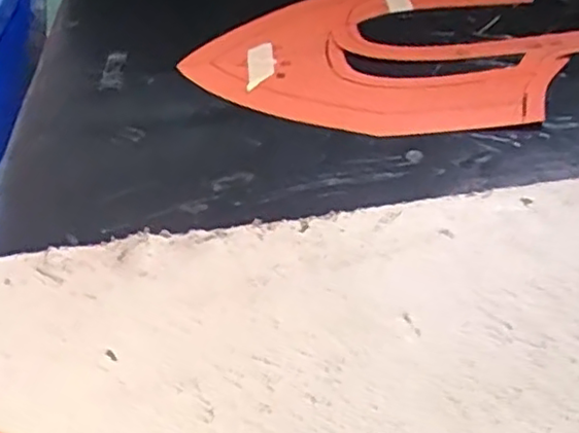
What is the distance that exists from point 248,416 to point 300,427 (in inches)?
0.61

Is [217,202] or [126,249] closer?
[126,249]

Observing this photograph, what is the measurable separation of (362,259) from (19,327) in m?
0.122

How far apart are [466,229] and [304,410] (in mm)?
96

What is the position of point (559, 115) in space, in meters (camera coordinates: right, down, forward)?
(0.136, -0.051, 0.345)

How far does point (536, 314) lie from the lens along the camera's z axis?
21.6 centimetres

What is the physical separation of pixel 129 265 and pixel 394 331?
10.1 cm

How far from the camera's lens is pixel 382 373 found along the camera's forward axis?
0.204 metres

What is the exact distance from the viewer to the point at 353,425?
192 millimetres

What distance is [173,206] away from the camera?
321mm

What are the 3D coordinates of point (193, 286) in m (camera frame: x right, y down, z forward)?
(-0.034, 0.025, 0.242)

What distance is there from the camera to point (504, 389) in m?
0.197

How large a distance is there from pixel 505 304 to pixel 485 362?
0.024m

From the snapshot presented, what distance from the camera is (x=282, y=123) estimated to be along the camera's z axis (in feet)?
1.186

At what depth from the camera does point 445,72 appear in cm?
39.3

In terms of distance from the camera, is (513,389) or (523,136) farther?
(523,136)

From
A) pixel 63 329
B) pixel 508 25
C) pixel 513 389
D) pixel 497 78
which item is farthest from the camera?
pixel 508 25

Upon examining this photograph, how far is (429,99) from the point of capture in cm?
35.3

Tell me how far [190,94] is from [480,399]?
26.5 cm

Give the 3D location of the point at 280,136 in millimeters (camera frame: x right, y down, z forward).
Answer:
(-5, -41, 354)

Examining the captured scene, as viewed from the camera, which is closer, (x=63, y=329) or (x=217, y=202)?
(x=63, y=329)

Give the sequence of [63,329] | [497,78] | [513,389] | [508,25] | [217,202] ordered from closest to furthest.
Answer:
[513,389]
[63,329]
[217,202]
[497,78]
[508,25]

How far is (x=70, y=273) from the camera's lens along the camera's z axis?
0.252 metres
